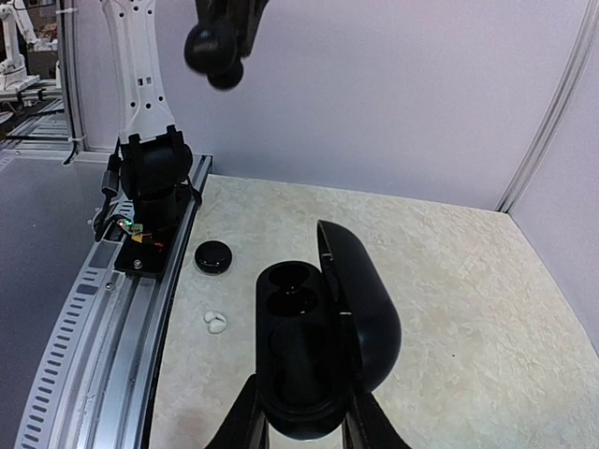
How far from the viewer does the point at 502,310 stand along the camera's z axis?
432mm

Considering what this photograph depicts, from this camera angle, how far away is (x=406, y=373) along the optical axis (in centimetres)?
33.2

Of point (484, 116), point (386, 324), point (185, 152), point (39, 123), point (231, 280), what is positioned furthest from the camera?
point (39, 123)

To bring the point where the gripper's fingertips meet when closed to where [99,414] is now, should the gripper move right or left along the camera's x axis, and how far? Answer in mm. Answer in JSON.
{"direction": "left", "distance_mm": 196}

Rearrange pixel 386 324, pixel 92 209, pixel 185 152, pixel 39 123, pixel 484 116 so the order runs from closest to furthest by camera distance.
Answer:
pixel 386 324, pixel 185 152, pixel 92 209, pixel 484 116, pixel 39 123

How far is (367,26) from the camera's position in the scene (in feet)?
1.509

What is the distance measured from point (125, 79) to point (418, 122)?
0.515 meters

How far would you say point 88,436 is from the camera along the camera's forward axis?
206 mm

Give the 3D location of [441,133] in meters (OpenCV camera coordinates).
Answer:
(0.288, -0.185, 0.596)

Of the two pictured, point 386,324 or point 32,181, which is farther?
point 32,181

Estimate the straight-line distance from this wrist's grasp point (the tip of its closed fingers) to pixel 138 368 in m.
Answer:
0.269

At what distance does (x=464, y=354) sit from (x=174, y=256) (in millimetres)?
410

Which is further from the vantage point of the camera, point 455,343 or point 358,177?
point 358,177

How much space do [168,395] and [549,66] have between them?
34.13 inches

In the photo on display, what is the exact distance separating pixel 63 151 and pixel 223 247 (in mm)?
466

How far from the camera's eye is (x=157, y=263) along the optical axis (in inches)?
14.91

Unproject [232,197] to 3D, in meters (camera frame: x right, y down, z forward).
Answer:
(-0.114, -0.042, 0.525)

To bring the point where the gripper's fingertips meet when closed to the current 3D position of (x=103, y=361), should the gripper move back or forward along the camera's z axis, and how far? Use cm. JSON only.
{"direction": "forward", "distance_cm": 17.7}

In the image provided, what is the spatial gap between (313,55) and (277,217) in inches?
11.09

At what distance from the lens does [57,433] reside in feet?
0.642

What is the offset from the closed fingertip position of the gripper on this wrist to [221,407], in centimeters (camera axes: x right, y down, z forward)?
(-7.9, 12.7, 17.6)

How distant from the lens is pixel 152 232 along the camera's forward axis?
40.4 cm

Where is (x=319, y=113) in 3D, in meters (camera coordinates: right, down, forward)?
(0.034, -0.201, 0.564)

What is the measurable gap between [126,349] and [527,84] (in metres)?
0.828

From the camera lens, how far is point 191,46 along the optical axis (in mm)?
79

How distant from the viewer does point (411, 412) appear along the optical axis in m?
0.293
